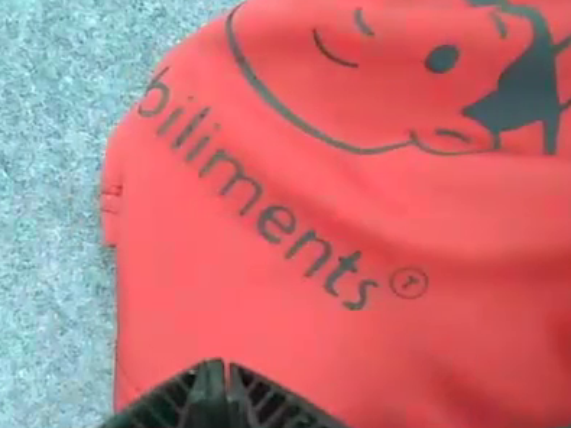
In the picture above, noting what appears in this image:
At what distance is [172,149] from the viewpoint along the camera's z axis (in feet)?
0.644

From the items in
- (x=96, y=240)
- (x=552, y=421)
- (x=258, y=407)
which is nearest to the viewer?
(x=258, y=407)

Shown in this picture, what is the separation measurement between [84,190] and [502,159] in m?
0.132

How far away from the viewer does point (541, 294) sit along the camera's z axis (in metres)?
0.181

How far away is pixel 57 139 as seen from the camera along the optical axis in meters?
0.223

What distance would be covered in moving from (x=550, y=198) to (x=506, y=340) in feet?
0.134

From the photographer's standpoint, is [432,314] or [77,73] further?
[77,73]

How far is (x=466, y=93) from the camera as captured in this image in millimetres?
194

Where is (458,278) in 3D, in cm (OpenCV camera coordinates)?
(4.9, 1.8, 18.6)

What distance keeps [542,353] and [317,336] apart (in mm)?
63

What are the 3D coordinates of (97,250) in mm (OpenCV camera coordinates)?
(-62, 12, 214)

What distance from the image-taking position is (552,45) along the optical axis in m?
0.185

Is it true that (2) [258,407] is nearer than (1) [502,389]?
Yes

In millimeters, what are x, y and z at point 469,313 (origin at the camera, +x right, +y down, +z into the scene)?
(52, 28, 187)

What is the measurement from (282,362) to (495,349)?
0.060 metres

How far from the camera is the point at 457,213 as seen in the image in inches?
7.29

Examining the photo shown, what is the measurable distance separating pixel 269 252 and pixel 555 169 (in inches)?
3.25

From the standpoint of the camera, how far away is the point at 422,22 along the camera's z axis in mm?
186

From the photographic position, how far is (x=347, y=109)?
195 mm

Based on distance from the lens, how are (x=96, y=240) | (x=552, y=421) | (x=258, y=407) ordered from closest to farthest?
(x=258, y=407) < (x=552, y=421) < (x=96, y=240)

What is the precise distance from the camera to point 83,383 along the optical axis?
20.4cm

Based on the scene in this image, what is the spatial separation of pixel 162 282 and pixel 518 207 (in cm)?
10.3
